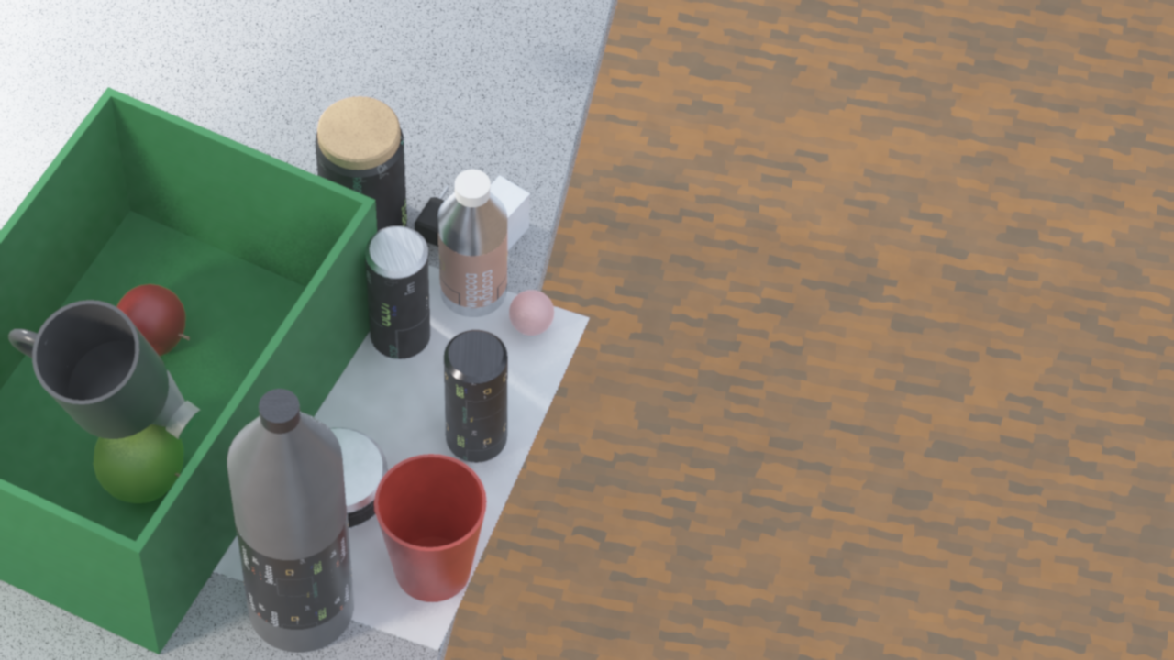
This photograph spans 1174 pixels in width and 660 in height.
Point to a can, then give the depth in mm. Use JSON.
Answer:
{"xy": [398, 292], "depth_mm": 2569}

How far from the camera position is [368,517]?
2.561m

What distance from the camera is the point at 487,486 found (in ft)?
8.503

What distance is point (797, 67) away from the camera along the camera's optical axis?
13.017 feet

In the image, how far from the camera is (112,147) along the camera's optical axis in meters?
2.645

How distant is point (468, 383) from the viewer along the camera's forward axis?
249.6cm

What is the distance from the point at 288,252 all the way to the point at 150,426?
0.226m

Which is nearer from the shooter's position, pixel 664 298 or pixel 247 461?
pixel 247 461

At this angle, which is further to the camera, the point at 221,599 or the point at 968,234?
the point at 968,234

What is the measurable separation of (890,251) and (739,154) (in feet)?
0.776

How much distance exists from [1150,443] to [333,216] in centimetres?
142.0

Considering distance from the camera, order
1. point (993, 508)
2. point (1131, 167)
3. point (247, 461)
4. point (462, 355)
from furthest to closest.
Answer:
1. point (1131, 167)
2. point (993, 508)
3. point (462, 355)
4. point (247, 461)

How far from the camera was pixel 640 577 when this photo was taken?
3543mm

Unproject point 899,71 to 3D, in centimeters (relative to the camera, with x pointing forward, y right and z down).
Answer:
(396.8, 40.7, -33.6)

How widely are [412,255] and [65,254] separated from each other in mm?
317

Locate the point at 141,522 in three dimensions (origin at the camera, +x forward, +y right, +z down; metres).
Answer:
(2.560, -0.374, 0.162)

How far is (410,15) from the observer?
113.28 inches

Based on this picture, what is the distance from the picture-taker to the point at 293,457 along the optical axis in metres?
2.286
